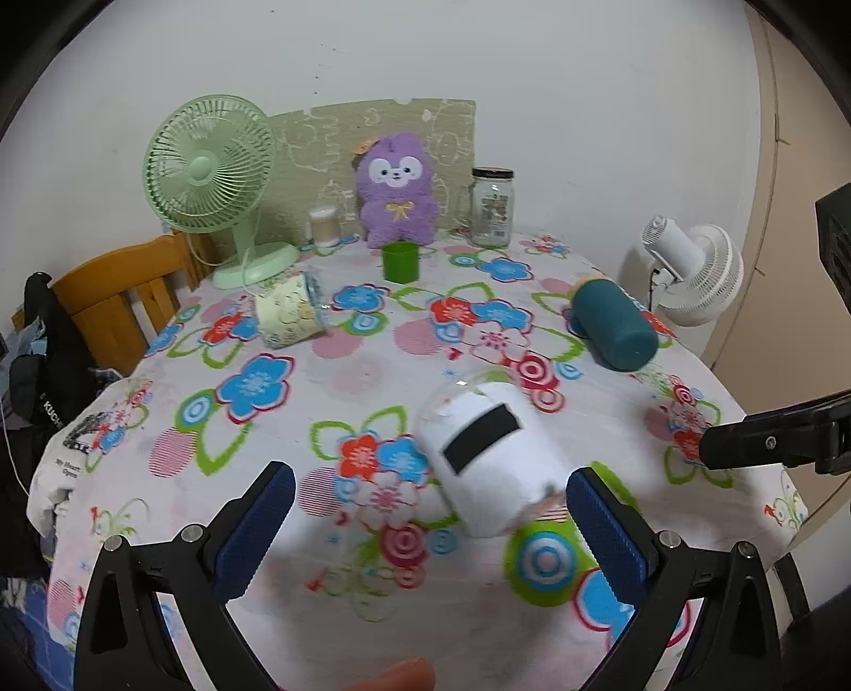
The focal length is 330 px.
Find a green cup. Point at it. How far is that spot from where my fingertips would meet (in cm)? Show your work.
Where the fingertips would meet: pixel (428, 456), depth ≈ 13.1 cm
Green cup: pixel (400, 258), depth ≈ 40.5 cm
Forward = object depth - fingertip depth = 40.5 - 13.1 = 27.4 cm
Right of the fingertips ≈ -3.6 cm
Down from the fingertips ≈ -18.2 cm
Straight-line distance = √(forward² + right² + down²) = √(27.4² + (-3.6)² + (-18.2)²) = 33.1 cm
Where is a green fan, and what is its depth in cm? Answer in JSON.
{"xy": [211, 154], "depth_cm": 29.2}
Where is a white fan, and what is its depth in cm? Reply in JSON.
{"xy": [698, 281], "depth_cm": 54.2}
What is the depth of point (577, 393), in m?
0.262
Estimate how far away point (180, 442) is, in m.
0.224
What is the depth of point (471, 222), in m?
0.525
